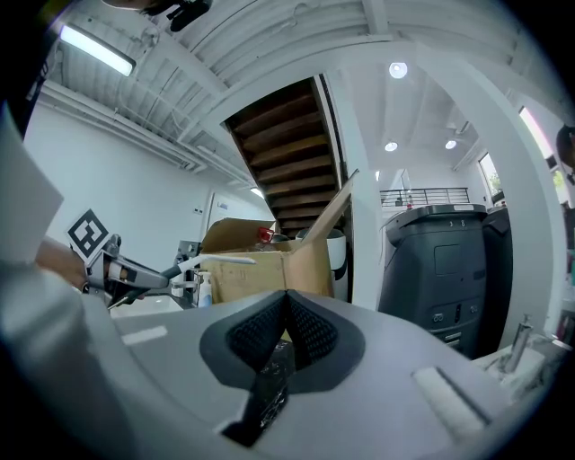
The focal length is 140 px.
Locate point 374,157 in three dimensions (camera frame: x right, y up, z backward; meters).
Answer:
(3.231, 2.599, -4.336)

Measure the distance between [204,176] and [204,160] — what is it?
548mm

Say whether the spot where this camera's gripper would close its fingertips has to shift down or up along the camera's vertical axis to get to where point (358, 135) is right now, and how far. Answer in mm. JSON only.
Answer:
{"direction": "up", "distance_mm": 521}

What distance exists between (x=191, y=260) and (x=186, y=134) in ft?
6.97

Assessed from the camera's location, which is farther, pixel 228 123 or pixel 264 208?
pixel 264 208

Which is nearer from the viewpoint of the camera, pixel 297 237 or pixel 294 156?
pixel 297 237

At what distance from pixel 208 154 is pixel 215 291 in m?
2.22

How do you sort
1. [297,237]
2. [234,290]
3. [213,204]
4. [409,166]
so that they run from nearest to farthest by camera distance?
1. [234,290]
2. [297,237]
3. [213,204]
4. [409,166]

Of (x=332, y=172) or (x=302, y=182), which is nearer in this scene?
(x=332, y=172)

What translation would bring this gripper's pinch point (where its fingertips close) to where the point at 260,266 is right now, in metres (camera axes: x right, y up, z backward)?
(-0.077, -0.064, -0.275)

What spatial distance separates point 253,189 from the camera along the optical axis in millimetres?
3128

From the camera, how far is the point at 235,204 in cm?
325.1

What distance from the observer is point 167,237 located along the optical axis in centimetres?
190.4

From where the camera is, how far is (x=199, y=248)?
1020 millimetres

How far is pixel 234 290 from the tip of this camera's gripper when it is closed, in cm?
41.7

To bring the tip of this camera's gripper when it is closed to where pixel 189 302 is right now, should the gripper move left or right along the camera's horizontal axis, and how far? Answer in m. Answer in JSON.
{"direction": "left", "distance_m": 0.458}

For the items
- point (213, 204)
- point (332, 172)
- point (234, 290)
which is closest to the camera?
point (234, 290)

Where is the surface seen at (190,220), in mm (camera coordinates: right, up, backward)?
(-1884, 109, -2287)

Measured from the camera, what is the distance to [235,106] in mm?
1162

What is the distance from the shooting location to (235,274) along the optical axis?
1.419ft

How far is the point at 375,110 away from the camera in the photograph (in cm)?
256.2

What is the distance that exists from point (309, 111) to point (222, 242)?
162.9cm

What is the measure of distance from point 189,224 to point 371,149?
5.84 meters

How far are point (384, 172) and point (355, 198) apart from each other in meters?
5.91

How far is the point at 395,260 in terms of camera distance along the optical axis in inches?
22.51

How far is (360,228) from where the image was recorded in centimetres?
51.2

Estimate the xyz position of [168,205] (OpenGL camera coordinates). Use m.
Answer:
(-2.121, 0.369, -1.921)
